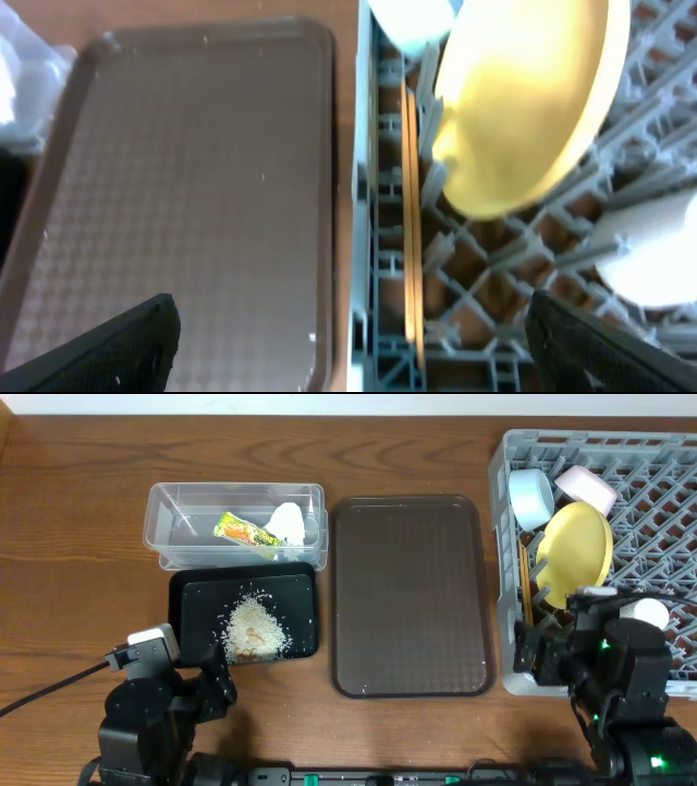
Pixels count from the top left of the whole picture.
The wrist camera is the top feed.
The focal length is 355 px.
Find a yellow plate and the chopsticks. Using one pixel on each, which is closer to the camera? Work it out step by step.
Yellow plate: at (522, 109), depth ≈ 24.1 cm
Chopsticks: at (412, 217), depth ≈ 30.5 cm
Comparison: 24.1 < 30.5
Closer: yellow plate
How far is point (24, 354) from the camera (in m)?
0.30
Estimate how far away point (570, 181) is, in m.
0.26
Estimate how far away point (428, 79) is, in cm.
31.1
